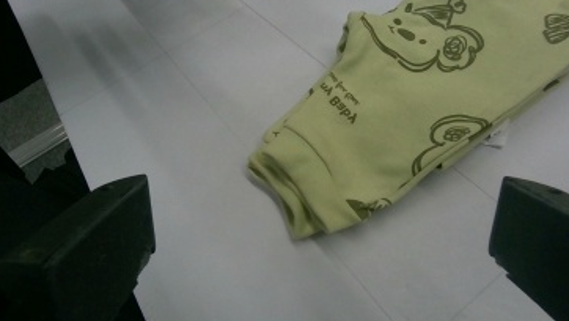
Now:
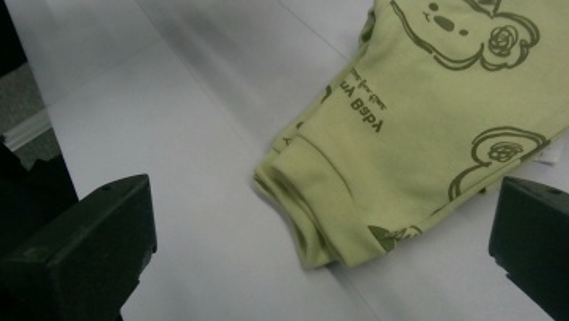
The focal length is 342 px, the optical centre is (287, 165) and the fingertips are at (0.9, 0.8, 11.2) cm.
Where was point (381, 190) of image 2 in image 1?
[356, 170]
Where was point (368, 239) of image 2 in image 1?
[346, 210]
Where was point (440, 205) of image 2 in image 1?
[406, 180]
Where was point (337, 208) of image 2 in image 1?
[319, 184]
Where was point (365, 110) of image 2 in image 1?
[341, 106]
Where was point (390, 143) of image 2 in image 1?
[363, 132]
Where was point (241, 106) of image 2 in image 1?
[235, 109]
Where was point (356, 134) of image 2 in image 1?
[334, 125]
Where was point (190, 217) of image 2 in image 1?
[191, 203]
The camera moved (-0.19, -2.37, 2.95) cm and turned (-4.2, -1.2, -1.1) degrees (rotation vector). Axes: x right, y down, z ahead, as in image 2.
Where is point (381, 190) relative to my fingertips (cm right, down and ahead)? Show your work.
Same point in image 1: (356, 170)
Lens distortion: small
Without the rotation = (356, 170) rotated by (4.2, 1.2, 1.1) degrees = (364, 146)
Shift in y = 146 - 190 = -44 px
Pixels from centre = 146 - 165 = -19 px
Depth = (focal length · move down - pixels from centre · move ahead) / shift = (342 · (-2.37) - (-19) · 2.95) / (-44) = (-810.54 - (-56.05)) / (-44) = -754.49 / (-44) = 17.1 cm
Right of the camera = (x - centre x) · depth / focal length = (381 - 287) · 17.1 / 342 = 4.7 cm
Down from the camera = (y - centre y) · depth / focal length = (190 - 165) · 17.1 / 342 = 1.3 cm
Offset = (right, down, depth) - fingertips = (4.7, 1.3, 17.1) - (0.9, 0.8, 11.2) = (3.8, 0.5, 5.9) cm
Would the fingertips close on that exact spot? no
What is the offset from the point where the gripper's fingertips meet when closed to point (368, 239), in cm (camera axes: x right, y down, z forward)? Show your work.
Same point in image 1: (346, 210)
Lens distortion: small
Without the rotation = (346, 210) rotated by (4.2, 1.2, 1.1) degrees = (352, 186)
Shift in y = 186 - 239 = -53 px
Pixels from centre = 186 - 165 = 21 px
Depth = (focal length · move down - pixels from centre · move ahead) / shift = (342 · (-2.37) - 21 · 2.95) / (-53) = (-810.54 - 61.95) / (-53) = -872.49 / (-53) = 16.5 cm
Right of the camera = (x - centre x) · depth / focal length = (368 - 287) · 16.5 / 342 = 3.9 cm
Down from the camera = (y - centre y) · depth / focal length = (239 - 165) · 16.5 / 342 = 3.6 cm
Offset = (right, down, depth) - fingertips = (3.9, 3.6, 16.5) - (0.9, 0.8, 11.2) = (3.0, 2.8, 5.3) cm
Would the fingertips close on that exact spot? no
